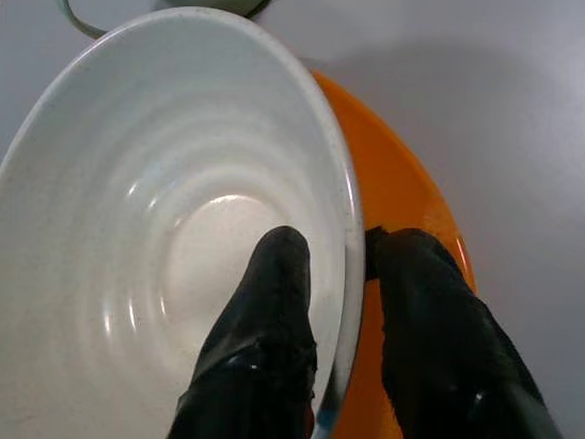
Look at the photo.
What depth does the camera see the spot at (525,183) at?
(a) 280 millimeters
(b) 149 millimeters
(b) 149 millimeters

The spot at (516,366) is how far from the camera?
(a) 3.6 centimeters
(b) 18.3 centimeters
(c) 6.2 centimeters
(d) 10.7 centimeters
(c) 6.2 centimeters

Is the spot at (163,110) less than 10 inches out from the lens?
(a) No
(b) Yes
(b) Yes

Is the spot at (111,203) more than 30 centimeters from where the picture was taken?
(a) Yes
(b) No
(b) No

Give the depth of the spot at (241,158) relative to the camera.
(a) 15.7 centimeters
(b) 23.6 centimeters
(a) 15.7 centimeters

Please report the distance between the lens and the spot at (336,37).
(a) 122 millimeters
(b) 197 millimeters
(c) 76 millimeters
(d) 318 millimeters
(b) 197 millimeters

